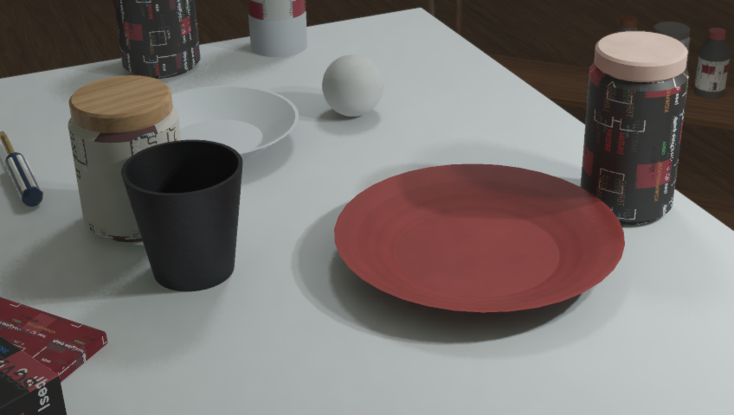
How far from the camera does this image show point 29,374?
65.3 cm

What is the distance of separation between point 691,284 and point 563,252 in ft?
0.303

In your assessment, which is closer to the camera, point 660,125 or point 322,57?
point 660,125

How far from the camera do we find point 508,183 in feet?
2.995

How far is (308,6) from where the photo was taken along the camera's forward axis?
3371mm

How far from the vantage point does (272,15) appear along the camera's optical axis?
117.4 cm

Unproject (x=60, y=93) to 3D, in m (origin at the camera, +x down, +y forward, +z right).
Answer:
(-0.111, 1.126, -0.300)

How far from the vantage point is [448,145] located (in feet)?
3.311

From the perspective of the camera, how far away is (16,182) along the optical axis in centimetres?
94.1

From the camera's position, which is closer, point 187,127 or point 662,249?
point 662,249

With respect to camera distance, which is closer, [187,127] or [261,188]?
[261,188]

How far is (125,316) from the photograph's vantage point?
791 mm

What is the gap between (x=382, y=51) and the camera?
3.950ft

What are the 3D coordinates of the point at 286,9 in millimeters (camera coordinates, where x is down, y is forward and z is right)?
(-201, 1173, -82)

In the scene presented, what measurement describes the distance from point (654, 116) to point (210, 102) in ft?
1.390

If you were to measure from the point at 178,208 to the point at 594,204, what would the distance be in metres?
0.314

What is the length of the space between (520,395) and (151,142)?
0.328 metres

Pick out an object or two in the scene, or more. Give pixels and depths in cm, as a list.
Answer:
- screwdriver [22, 175]: 94.2 cm
- ball [352, 85]: 102.9 cm
